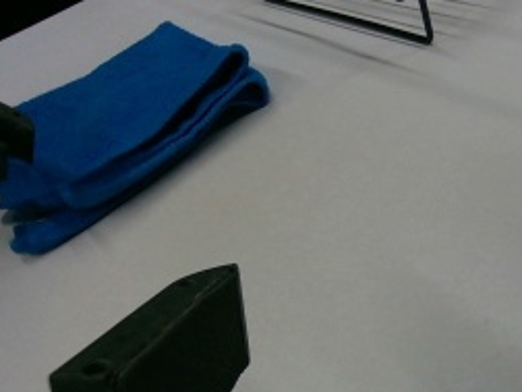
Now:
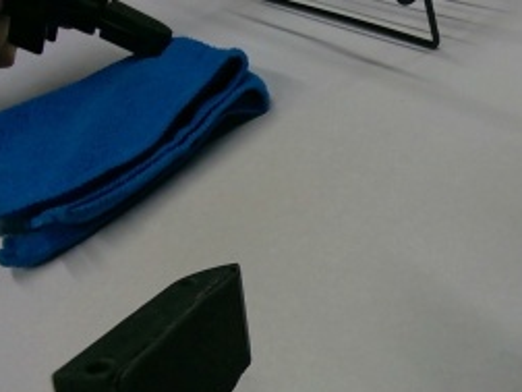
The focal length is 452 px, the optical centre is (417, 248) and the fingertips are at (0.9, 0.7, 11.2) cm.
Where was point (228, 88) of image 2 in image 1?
[230, 82]
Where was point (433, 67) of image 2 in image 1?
[429, 61]
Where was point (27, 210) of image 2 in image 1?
[37, 198]
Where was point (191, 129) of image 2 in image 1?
[195, 121]
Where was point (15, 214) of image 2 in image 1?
[26, 202]
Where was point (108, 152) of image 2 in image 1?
[113, 143]
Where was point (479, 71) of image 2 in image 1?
[472, 64]
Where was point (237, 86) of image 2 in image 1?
[239, 80]
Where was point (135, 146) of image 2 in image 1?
[139, 137]
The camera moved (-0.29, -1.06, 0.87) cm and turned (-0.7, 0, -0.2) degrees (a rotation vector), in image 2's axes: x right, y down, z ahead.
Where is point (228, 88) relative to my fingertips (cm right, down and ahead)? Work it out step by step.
In image 1: (230, 82)
Lens distortion: small
Corrected for the turn = (230, 82) rotated by (0.7, 0, 0.2) degrees = (230, 75)
Parallax in y = 75 - 88 = -13 px
Pixels from centre = 75 - 248 = -173 px
Depth = (focal length * move down - pixels from centre * move ahead) / parallax = (452 * (-1.06) - (-173) * 0.87) / (-13) = (-479.12 - (-150.51)) / (-13) = -328.61 / (-13) = 25.3 cm
Right of the camera = (x - centre x) * depth / focal length = (228 - 417) * 25.3 / 452 = -10.6 cm
Down from the camera = (y - centre y) * depth / focal length = (88 - 248) * 25.3 / 452 = -9.0 cm
Offset = (right, down, depth) - fingertips = (-10.6, -9.0, 25.3) - (0.9, 0.7, 11.2) = (-11.5, -9.7, 14.1) cm
Is that point where the fingertips would close? no
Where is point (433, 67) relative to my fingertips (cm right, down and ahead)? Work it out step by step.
In image 1: (429, 61)
Lens distortion: small
Corrected for the turn = (429, 61) rotated by (0.7, 0, 0.2) degrees = (430, 55)
Parallax in y = 55 - 67 = -12 px
Pixels from centre = 55 - 248 = -193 px
Depth = (focal length * move down - pixels from centre * move ahead) / parallax = (452 * (-1.06) - (-193) * 0.87) / (-12) = (-479.12 - (-167.91)) / (-12) = -311.21 / (-12) = 25.9 cm
Right of the camera = (x - centre x) * depth / focal length = (433 - 417) * 25.9 / 452 = 0.9 cm
Down from the camera = (y - centre y) * depth / focal length = (67 - 248) * 25.9 / 452 = -10.4 cm
Offset = (right, down, depth) - fingertips = (0.9, -10.4, 25.9) - (0.9, 0.7, 11.2) = (0.0, -11.1, 14.7) cm
Is that point where the fingertips would close? no
